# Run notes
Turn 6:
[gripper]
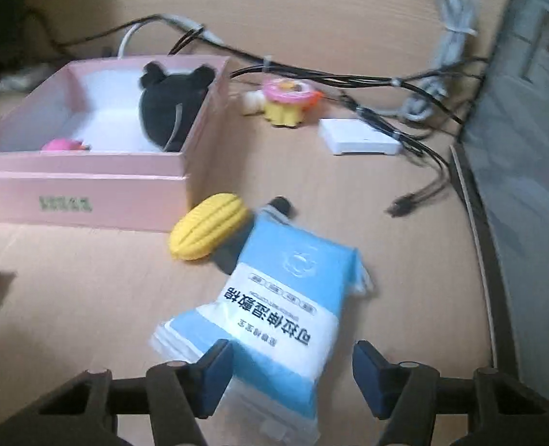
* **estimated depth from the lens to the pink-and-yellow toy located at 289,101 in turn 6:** 34.6 cm.
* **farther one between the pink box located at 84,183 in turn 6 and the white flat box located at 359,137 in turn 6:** The white flat box.
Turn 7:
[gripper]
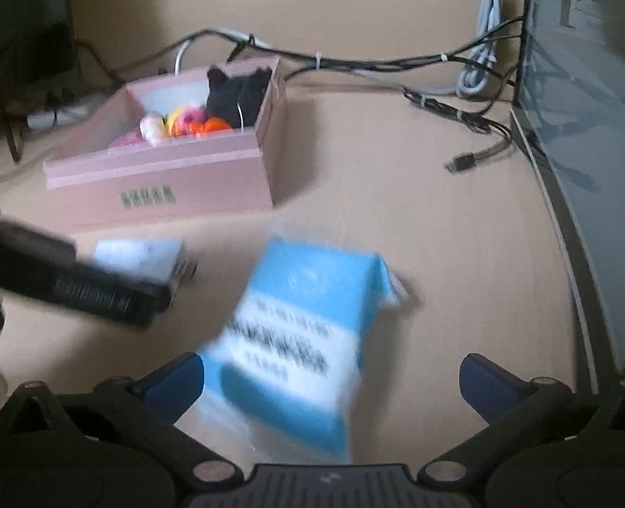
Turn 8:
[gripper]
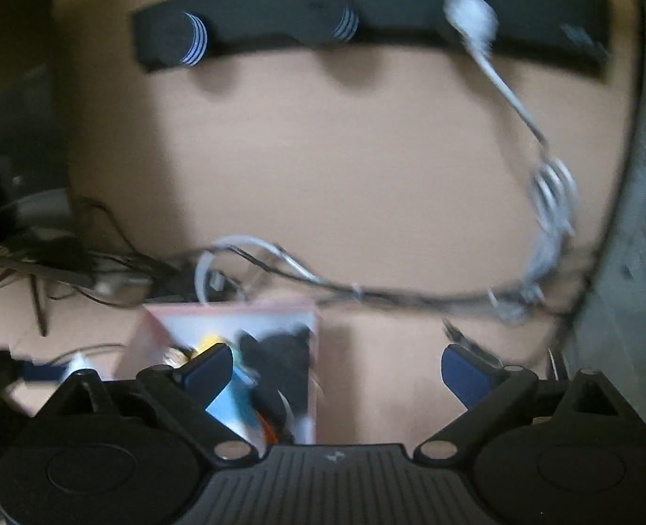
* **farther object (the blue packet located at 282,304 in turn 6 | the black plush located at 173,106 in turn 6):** The black plush.
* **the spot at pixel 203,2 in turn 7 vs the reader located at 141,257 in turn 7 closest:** The reader located at 141,257 in turn 7.
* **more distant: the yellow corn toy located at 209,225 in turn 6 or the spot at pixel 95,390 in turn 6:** The yellow corn toy located at 209,225 in turn 6.
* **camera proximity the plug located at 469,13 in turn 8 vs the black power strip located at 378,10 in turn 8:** The plug.
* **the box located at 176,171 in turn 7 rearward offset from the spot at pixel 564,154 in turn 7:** 4.4 cm.
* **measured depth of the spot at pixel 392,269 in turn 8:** 39.3 cm.
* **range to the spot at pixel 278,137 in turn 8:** 34.6 cm.
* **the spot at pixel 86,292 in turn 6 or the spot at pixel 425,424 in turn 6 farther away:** The spot at pixel 86,292 in turn 6.
